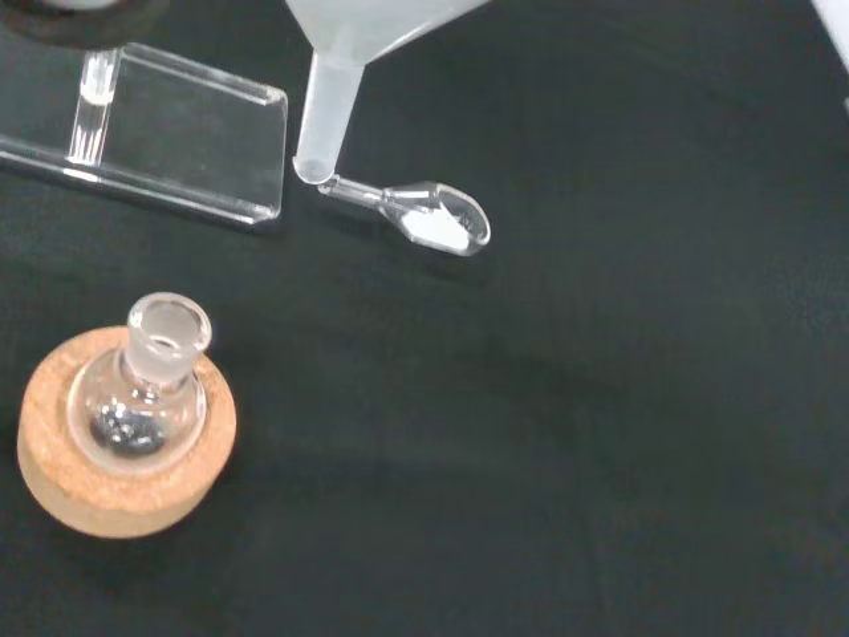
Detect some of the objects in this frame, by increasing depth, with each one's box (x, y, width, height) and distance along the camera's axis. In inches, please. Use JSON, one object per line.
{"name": "round-bottom glass flask", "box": [68, 293, 143, 181], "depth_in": 11.6}
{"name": "clear acrylic stand", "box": [0, 29, 288, 195], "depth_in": 16.8}

